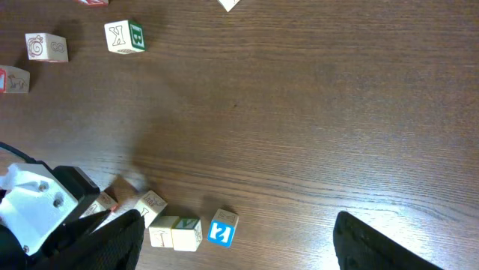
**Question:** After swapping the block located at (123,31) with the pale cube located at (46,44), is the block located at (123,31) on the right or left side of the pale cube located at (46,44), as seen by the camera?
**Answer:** Left

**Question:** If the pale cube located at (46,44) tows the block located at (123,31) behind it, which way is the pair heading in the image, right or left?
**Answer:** Left

